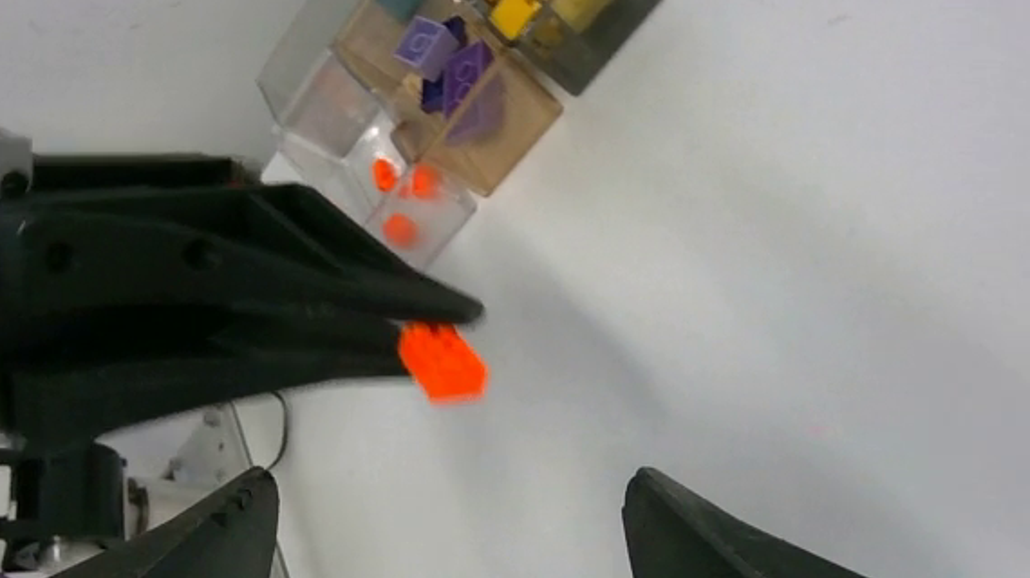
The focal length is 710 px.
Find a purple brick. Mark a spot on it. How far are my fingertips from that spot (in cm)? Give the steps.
Where the fingertips would meet: pixel (451, 485), depth ~ 14.9 cm
Purple brick: pixel (425, 47), depth ~ 47.3 cm
Forward = object depth - fingertip depth = 47.3 - 14.9 = 32.4 cm
Right of the fingertips ~ -2.2 cm
Down from the fingertips ~ -24.1 cm
Straight-line distance = sqrt(forward**2 + right**2 + down**2) = sqrt(32.4**2 + (-2.2)**2 + (-24.1)**2) = 40.4 cm
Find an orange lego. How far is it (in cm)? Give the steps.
Pixel: (438, 358)
Edges: (411, 323), (470, 397)
Size in the image = sqrt((470 - 411)**2 + (397 - 323)**2) = 95 px
Actual size ~ 2.7 cm
Distance = focal length * actual size / size in the image = 710 * 2.7 / 95 = 20.2 cm
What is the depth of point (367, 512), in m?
0.46
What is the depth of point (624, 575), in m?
0.34
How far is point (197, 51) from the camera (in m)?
0.64
